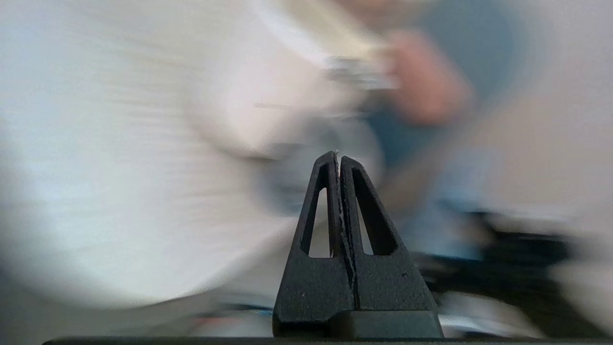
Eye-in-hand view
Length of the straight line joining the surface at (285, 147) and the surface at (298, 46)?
Approximately 19 cm
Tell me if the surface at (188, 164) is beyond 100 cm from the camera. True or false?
False
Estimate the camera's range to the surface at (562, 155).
Approximately 84 cm
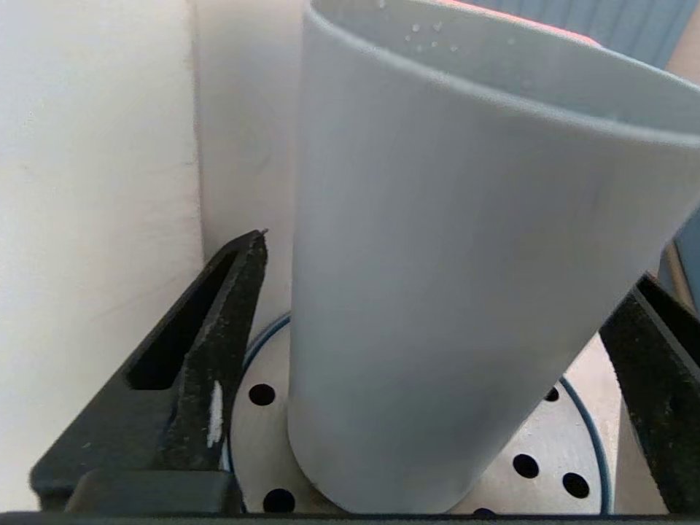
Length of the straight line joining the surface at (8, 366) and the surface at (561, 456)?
Approximately 21 cm
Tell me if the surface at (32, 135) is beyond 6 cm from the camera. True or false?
True
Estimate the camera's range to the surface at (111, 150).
Approximately 11 cm
